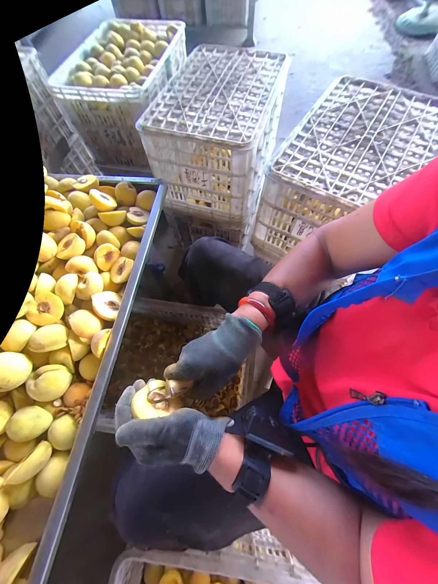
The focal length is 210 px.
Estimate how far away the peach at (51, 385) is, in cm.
39.9
